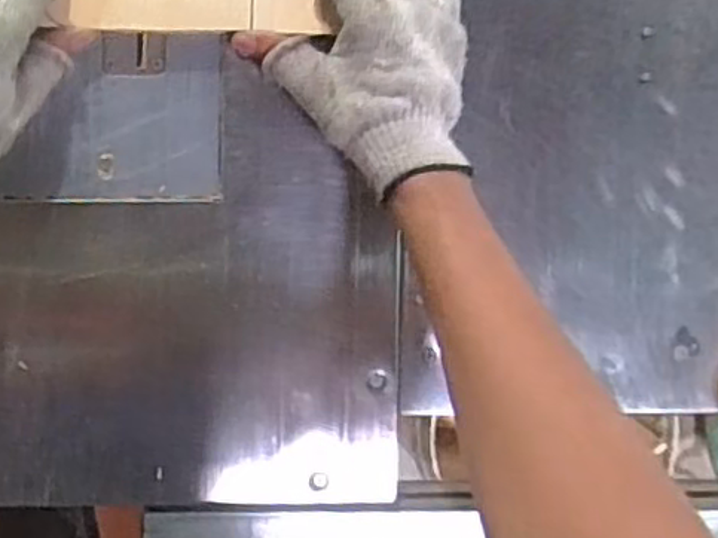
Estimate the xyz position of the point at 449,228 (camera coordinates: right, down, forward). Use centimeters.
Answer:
(4.1, -2.3, 45.9)

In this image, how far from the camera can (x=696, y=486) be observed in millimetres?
690

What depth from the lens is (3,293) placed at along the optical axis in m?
0.475

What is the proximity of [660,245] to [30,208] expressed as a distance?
0.398 m

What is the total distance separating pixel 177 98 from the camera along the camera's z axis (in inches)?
19.43

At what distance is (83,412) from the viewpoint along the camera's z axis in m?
0.500

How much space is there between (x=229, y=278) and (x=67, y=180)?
11.8 cm

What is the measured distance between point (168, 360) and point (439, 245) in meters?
0.181

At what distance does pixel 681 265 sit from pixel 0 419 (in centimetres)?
44.0

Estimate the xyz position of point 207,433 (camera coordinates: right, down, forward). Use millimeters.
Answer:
(-99, 103, 527)

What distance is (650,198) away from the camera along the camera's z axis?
59.2 centimetres

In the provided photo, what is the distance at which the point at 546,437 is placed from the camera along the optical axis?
1.337 feet

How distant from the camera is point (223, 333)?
1.709 ft

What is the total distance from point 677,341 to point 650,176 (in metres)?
0.107

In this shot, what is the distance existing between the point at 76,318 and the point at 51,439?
0.076 metres

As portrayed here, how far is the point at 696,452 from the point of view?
1.416 m

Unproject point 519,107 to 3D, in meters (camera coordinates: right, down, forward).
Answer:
(0.092, -0.102, 0.555)

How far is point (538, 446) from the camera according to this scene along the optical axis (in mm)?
407
